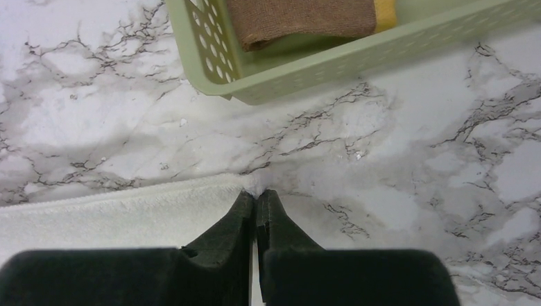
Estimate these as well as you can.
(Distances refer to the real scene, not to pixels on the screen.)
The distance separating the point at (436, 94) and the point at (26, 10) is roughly 36 cm.
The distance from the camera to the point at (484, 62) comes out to 22 cm.
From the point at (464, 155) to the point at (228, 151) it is 18 cm.
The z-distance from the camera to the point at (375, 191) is 23 cm.
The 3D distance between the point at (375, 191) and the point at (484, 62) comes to 12 cm.
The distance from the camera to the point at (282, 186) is 24 cm.
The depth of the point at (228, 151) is 25 cm.
